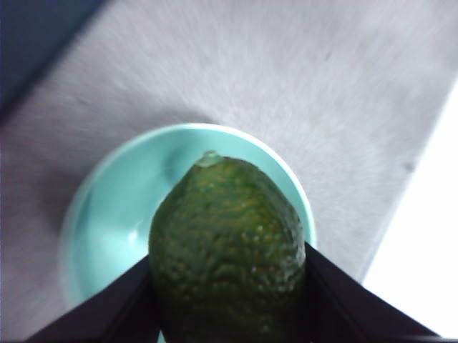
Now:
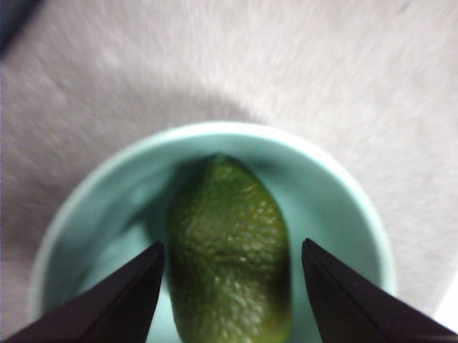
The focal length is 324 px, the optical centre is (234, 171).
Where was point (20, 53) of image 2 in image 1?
[52, 79]
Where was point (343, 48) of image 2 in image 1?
[286, 83]
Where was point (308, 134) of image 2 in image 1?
[262, 141]
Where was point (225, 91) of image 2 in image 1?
[201, 109]
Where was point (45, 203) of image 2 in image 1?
[64, 187]
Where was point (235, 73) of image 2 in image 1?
[209, 97]
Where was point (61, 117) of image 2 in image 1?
[80, 124]
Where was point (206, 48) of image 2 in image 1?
[188, 80]
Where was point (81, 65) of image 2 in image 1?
[97, 88]
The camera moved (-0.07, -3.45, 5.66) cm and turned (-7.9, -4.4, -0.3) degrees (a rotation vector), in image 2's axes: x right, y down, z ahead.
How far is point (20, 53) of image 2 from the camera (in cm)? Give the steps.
In image 1: (52, 79)
Lens distortion: small
With the camera's turn undone = (52, 79) rotated by (7.9, 4.4, 0.3) degrees = (76, 32)
Disparity in x = 76 - 20 = 56 px
Pixels from centre = 76 - 234 = -158 px
Depth = (focal length * move right - pixels from centre * move ahead) / disparity = (324 * (-0.07) - (-158) * 5.66) / 56 = (-22.68 - (-894.28)) / 56 = 871.6 / 56 = 15.6 cm
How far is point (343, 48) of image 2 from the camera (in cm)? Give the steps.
In image 1: (286, 83)
Lens distortion: small
With the camera's turn undone = (286, 83) rotated by (7.9, 4.4, 0.3) degrees = (316, 31)
Disparity in x = 316 - 343 = -27 px
Pixels from centre = 316 - 234 = 82 px
Depth = (focal length * move right - pixels from centre * move ahead) / disparity = (324 * (-0.07) - 82 * 5.66) / (-27) = (-22.68 - 464.12) / (-27) = -486.8 / (-27) = 18.0 cm
